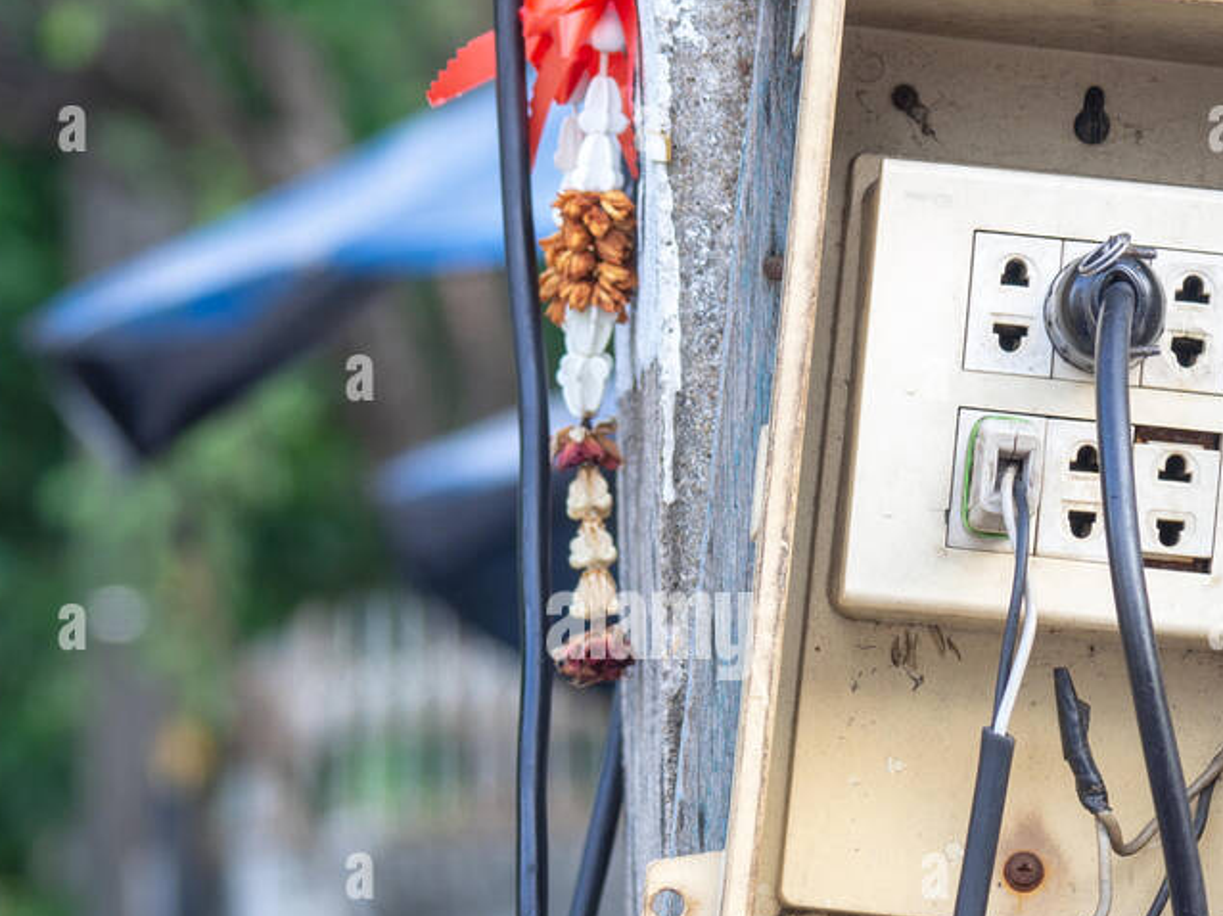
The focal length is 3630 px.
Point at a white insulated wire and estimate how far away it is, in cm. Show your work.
Position in the image: (1024, 604)
Edges: (1009, 732), (1015, 464)
Size in the image = √((1015 − 1009)² + (732 − 464)²) = 268 px
Actual size ≈ 6.8 cm
Depth = focal length × actual size / size in the image = 3630 × 6.8 / 268 = 92.1 cm
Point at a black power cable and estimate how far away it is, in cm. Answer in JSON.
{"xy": [1195, 899], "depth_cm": 89.7}
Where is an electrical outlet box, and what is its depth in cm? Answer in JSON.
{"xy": [980, 382], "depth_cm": 96.1}
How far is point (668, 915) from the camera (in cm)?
97.1
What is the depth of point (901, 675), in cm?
99.5
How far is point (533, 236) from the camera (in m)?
1.042
